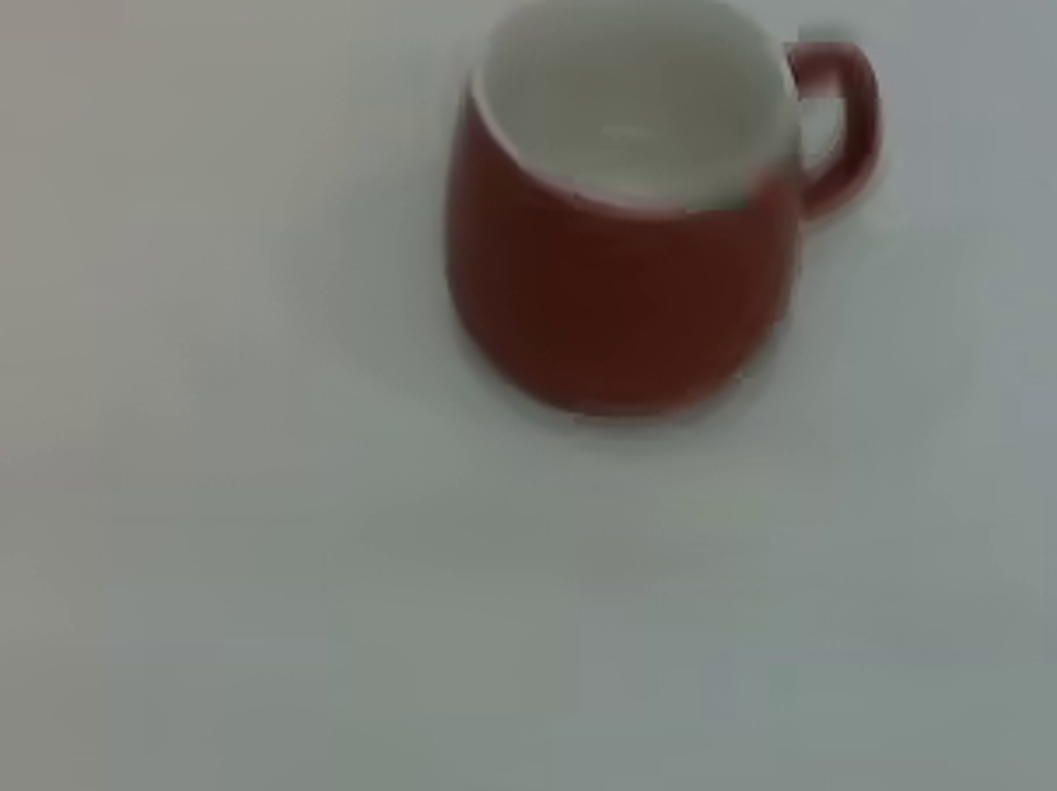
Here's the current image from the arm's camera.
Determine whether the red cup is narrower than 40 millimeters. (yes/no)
No.
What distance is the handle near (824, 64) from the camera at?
Approx. 601 millimeters.
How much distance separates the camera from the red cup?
Approx. 505 millimeters.
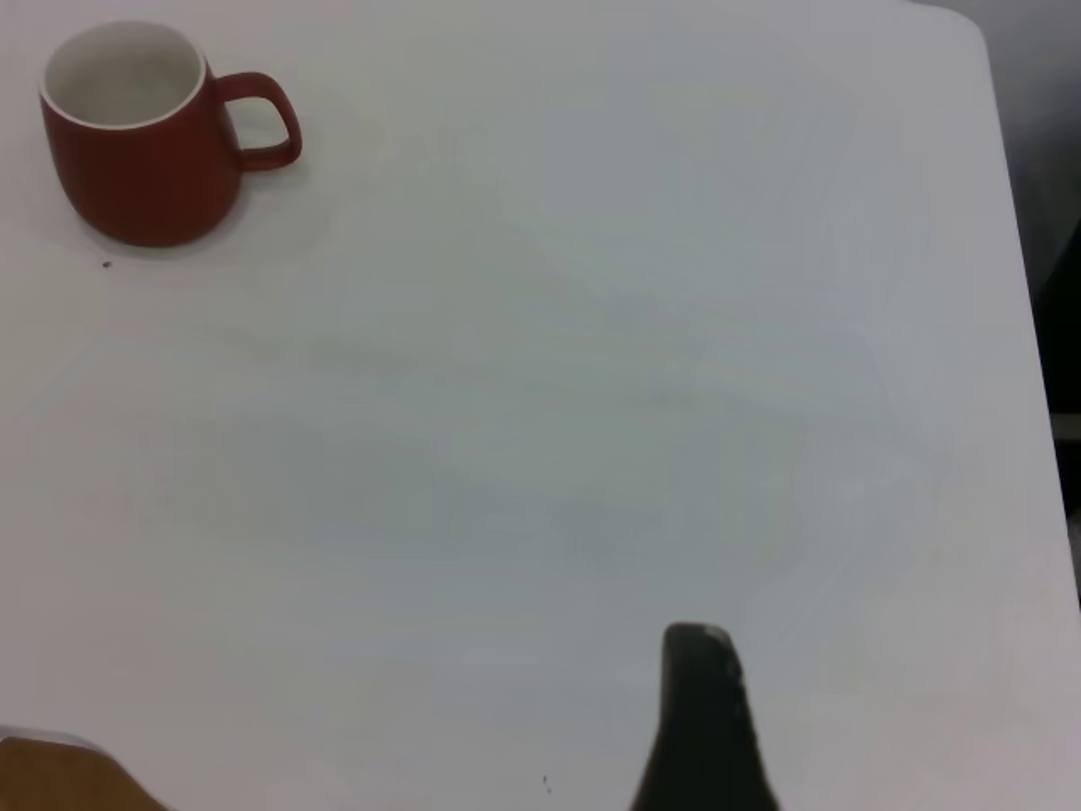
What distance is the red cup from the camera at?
Approx. 507 millimeters.
